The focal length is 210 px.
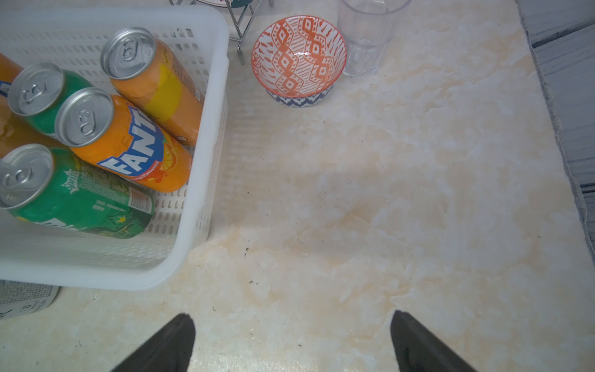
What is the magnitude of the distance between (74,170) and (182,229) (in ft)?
0.36

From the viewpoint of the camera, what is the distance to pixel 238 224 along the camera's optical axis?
0.26 metres

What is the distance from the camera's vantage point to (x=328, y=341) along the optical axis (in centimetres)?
22.5

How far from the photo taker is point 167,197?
0.909 feet

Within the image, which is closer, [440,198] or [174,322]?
[174,322]

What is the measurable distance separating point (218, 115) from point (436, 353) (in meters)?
0.20

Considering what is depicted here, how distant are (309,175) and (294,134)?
59 mm

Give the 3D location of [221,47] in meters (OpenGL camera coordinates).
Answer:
(-0.070, 0.132, -0.199)

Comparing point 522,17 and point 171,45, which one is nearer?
point 171,45

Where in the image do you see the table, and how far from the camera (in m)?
[386, 193], 0.257 m

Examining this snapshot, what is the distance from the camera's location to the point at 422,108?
11.03 inches

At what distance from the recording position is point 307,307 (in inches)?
9.22

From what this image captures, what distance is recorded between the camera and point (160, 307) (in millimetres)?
248

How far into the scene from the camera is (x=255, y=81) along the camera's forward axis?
1.025ft

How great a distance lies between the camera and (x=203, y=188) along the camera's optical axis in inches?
6.57

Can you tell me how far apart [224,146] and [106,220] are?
15.1cm

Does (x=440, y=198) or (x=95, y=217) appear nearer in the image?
(x=95, y=217)

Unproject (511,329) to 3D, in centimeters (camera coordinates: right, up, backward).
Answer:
(22.4, -12.8, -21.4)
